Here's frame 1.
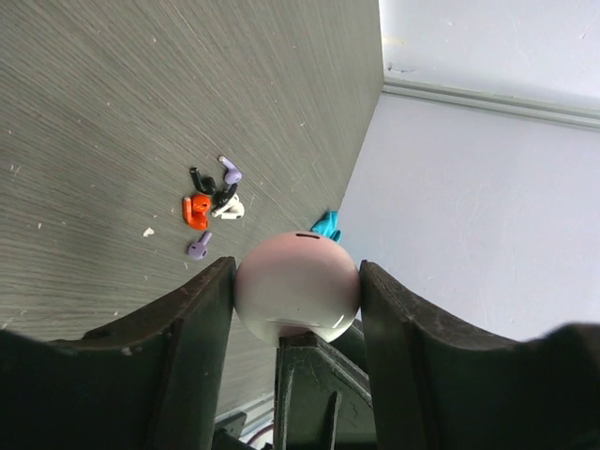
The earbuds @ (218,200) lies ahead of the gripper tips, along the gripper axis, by 15.1 centimetres.
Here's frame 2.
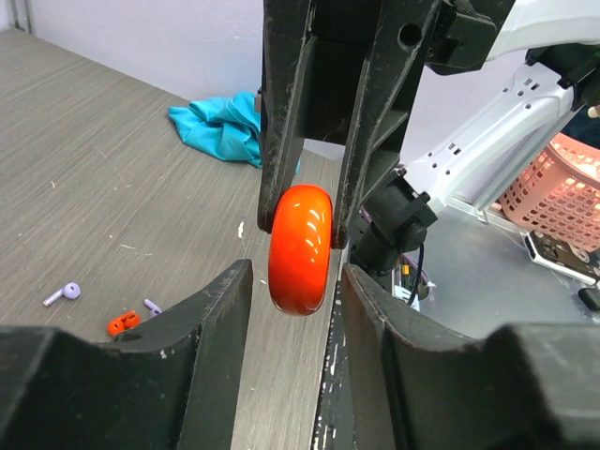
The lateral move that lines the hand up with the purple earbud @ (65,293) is 23.7 centimetres to the left.
